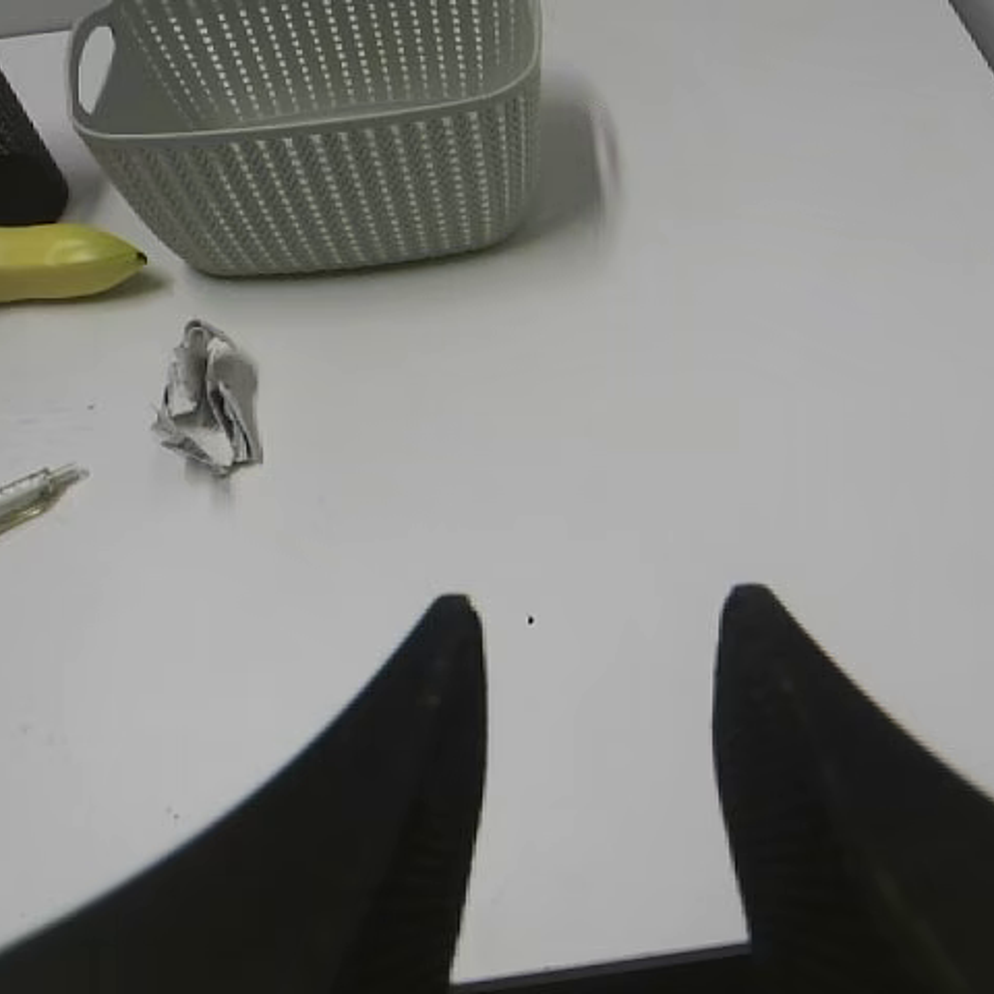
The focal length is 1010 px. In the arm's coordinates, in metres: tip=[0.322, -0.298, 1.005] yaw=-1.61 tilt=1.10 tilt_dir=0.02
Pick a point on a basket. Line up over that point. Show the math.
Basket: at (315, 143)
Going straight down, the gripper lands: below the image
Offset right in the image ~ -0.126 m
Offset up in the image ~ 0.311 m
Image right, in the arm's axes = (cos(yaw), sin(yaw)) = (cos(-1.61), sin(-1.61)) = (-0.039, -0.999)
Image up, in the arm's axes = (-sin(yaw), cos(yaw)) = (0.999, -0.039)
Move = offset right * image right + offset up * image up = -0.126 * (-0.039, -0.999) + 0.311 * (0.999, -0.039) = (0.316, 0.114) m
New position = tip + move = (0.322, -0.298) + (0.316, 0.114) = (0.638, -0.184) m
Distance to move = sqrt(0.316**2 + 0.114**2) = 0.336 m
Lined up to begin with (within 0.02 m)? 0.336 >= 0.02, so no
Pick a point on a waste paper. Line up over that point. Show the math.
Waste paper: at (210, 392)
Going straight down, the gripper lands: below the image
Offset right in the image ~ -0.182 m
Offset up in the image ~ 0.238 m
Image right, in the arm's axes = (cos(yaw), sin(yaw)) = (cos(-1.61), sin(-1.61)) = (-0.039, -0.999)
Image up, in the arm's axes = (-sin(yaw), cos(yaw)) = (0.999, -0.039)
Move = offset right * image right + offset up * image up = -0.182 * (-0.039, -0.999) + 0.238 * (0.999, -0.039) = (0.245, 0.173) m
New position = tip + move = (0.322, -0.298) + (0.245, 0.173) = (0.567, -0.125) m
Distance to move = sqrt(0.245**2 + 0.173**2) = 0.300 m
Lined up to begin with (within 0.02 m)? 0.300 >= 0.02, so no
